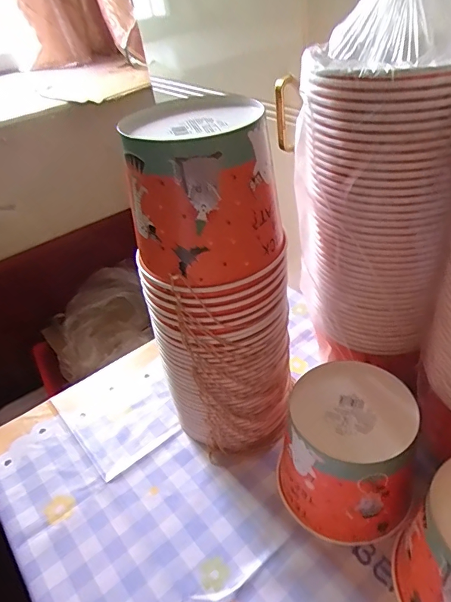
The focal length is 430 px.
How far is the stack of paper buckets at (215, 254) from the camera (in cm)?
49.0
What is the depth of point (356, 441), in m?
0.411
